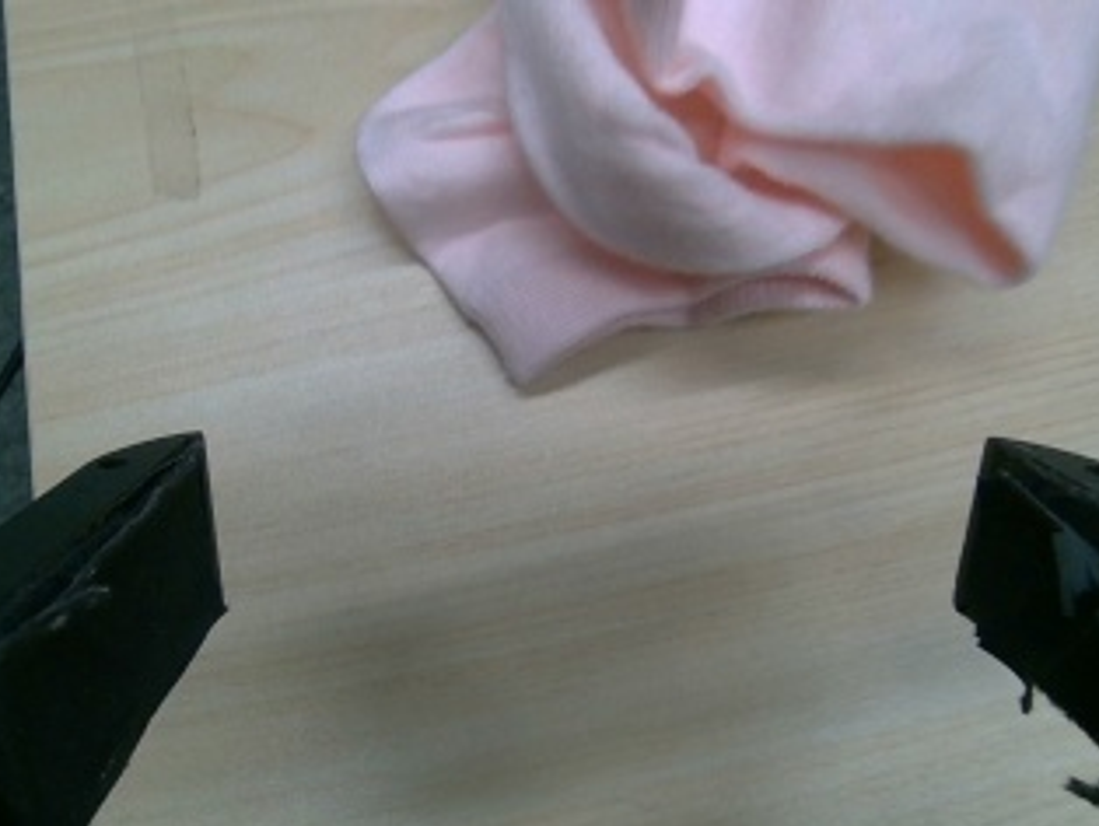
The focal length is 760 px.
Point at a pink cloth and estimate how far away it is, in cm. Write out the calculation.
Pixel: (754, 159)
Opposite edges: (372, 192), (1065, 192)
Size in the image = 1065 - 372 = 693 px
Real size ~ 10.9 cm
Distance = focal length * real size / size in the image = 760 * 10.9 / 693 = 12.0 cm
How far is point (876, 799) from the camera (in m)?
0.121
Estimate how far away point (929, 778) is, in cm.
12.2
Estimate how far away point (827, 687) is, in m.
0.126
